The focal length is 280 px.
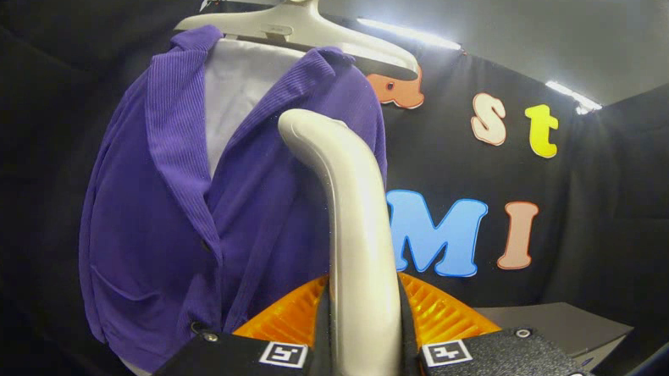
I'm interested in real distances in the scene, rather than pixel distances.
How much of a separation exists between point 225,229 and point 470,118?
95.1cm

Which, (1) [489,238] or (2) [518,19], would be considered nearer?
(1) [489,238]

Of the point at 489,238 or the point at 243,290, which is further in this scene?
the point at 489,238

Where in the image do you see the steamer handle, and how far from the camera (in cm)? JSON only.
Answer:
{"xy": [356, 246], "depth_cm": 11.7}

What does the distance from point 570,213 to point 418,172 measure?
0.69m

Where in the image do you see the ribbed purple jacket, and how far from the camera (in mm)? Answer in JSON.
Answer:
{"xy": [186, 212], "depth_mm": 232}

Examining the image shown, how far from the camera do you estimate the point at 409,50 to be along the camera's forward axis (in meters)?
0.94

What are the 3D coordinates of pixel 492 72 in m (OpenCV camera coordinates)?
(0.670, -0.554, 0.947)

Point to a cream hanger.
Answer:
[301, 27]

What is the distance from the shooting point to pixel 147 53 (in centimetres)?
72.5

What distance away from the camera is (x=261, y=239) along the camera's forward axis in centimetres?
25.1

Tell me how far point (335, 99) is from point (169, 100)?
0.19 meters

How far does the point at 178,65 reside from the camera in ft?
0.83

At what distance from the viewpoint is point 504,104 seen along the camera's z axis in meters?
0.92

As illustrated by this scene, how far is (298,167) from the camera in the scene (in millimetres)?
262

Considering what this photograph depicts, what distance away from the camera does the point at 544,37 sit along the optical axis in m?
1.80

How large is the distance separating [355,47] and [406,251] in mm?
702

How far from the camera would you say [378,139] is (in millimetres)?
310

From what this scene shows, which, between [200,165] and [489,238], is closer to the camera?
[200,165]

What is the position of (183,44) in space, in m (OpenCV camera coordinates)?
(-0.200, -0.196, 0.268)
